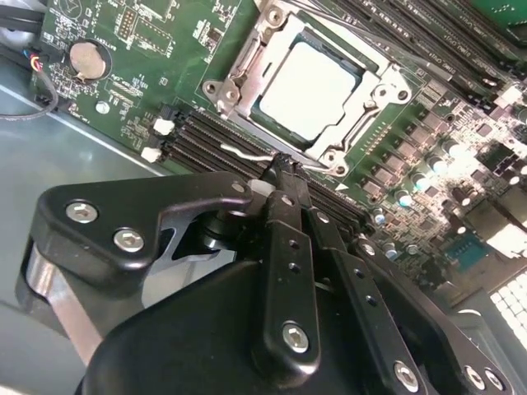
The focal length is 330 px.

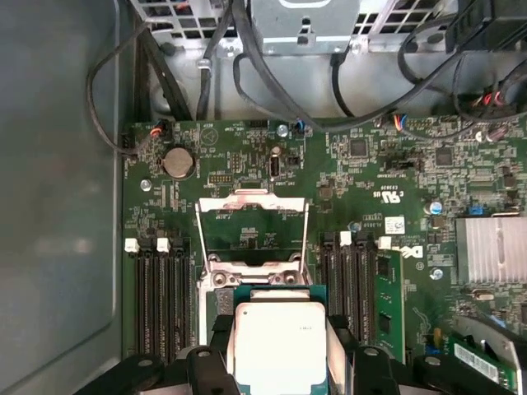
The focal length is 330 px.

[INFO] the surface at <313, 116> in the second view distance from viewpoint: 23.8 centimetres
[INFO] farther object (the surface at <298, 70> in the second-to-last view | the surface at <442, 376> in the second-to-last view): the surface at <298, 70> in the second-to-last view
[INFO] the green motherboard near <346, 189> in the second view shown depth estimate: 22.1 centimetres
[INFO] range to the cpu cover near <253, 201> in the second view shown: 21.9 centimetres
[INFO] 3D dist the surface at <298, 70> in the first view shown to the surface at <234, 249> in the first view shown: 10.9 centimetres
